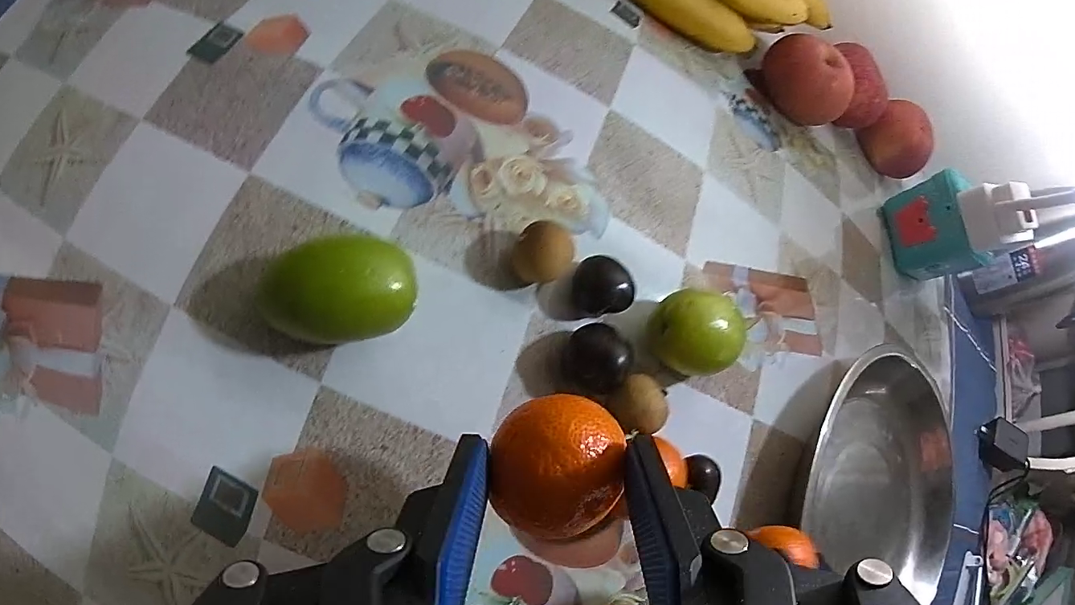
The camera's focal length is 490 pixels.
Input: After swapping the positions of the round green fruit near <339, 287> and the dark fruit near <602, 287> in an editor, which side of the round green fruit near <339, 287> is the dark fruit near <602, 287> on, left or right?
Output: left
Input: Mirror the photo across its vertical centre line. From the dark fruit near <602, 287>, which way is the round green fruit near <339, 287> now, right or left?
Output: right
